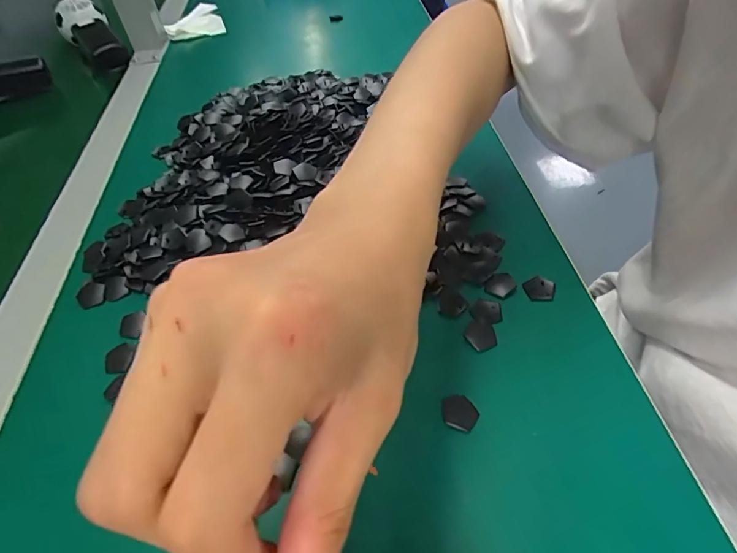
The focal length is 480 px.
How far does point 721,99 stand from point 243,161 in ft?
1.05

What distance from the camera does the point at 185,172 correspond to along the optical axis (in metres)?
0.40

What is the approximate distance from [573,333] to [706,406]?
0.07 m

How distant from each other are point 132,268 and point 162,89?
370 millimetres

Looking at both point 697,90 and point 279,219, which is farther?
point 279,219

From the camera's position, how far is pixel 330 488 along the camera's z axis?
12.1 cm

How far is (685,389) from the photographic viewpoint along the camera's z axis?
0.28 m

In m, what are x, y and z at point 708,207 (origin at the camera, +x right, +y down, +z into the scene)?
(0.199, -0.040, 0.279)

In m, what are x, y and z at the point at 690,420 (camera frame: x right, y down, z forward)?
(0.178, 0.080, 0.263)

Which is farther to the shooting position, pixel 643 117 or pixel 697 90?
pixel 643 117

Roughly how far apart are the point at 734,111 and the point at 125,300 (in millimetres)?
375

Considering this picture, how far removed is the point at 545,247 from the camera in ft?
1.06

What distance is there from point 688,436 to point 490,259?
0.15 meters

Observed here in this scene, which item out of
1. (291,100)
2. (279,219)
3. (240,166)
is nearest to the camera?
(279,219)

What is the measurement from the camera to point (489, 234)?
13.33 inches

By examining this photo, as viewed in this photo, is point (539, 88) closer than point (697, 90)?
No

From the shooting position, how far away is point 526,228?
33.9cm

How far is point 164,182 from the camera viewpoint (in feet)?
1.30

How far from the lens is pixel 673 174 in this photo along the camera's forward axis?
291 mm

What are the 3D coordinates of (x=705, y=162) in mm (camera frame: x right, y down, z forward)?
(192, -65, 272)

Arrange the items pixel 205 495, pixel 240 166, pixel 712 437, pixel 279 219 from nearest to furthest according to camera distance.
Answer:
pixel 205 495 < pixel 712 437 < pixel 279 219 < pixel 240 166

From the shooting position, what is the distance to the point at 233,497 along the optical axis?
3.84 inches
